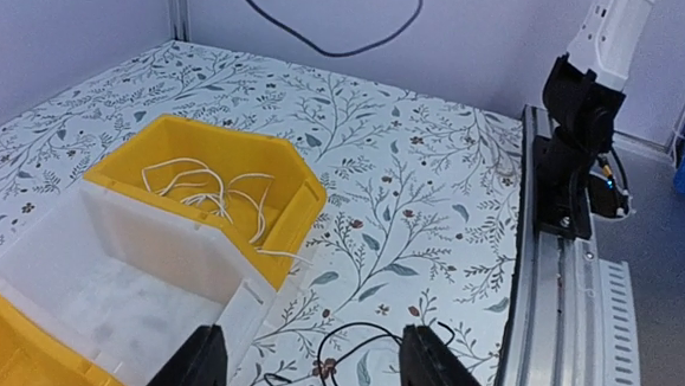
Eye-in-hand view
With depth held fixed, what translation aligns the gripper with the yellow plastic bin at (10, 377), in cm? Format: JSON Count right and up as positive.
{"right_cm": -22.5, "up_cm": -15.9}
What is the lateral distance, with direction, from the gripper tips to the translucent white plastic bin at (120, 276), in cm? Format: JSON Positive means right.
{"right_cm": -16.5}
How far is it, along the gripper's heading, from the fingertips to the yellow plastic bin at (10, 377), in cm? Format: JSON
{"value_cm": 4.7}
